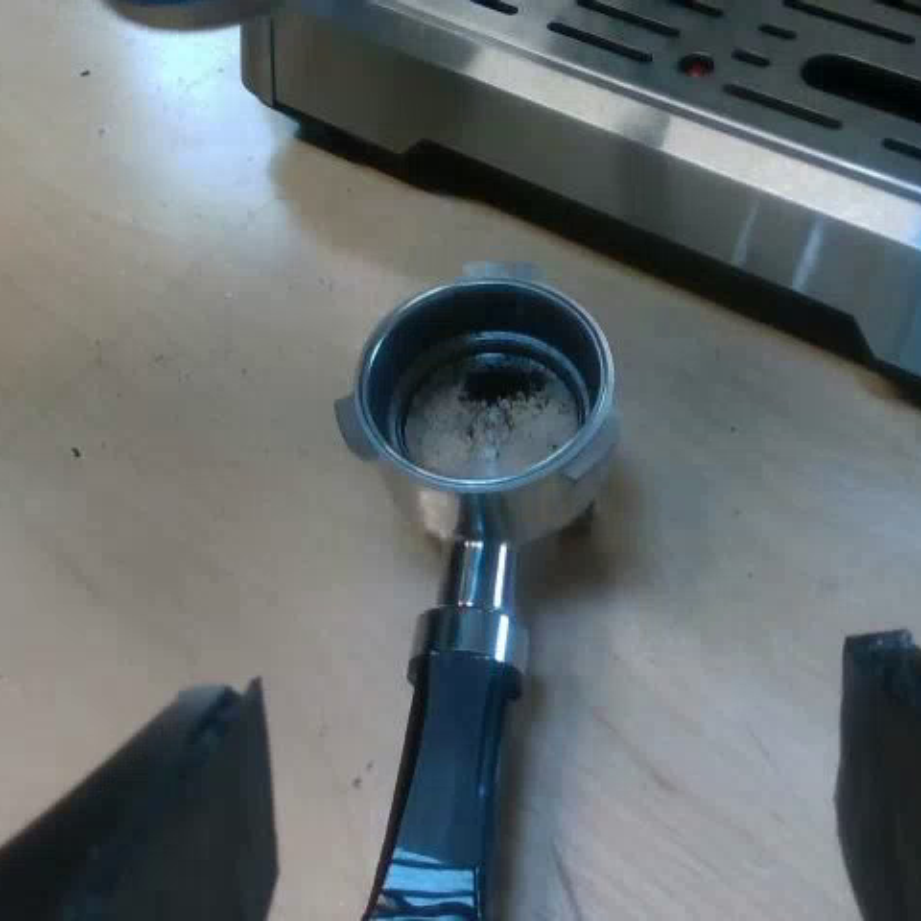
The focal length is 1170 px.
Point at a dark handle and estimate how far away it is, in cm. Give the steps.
Pixel: (432, 873)
Endpoints: (398, 784), (495, 797)
Apparent size = √((495 - 398)² + (797 - 784)²) = 98 px
Real size ≈ 2.0 cm
Depth = focal length × real size / apparent size = 1170 × 2.0 / 98 = 23.9 cm
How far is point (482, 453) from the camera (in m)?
0.278
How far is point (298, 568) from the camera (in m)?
0.315
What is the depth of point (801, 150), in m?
0.319
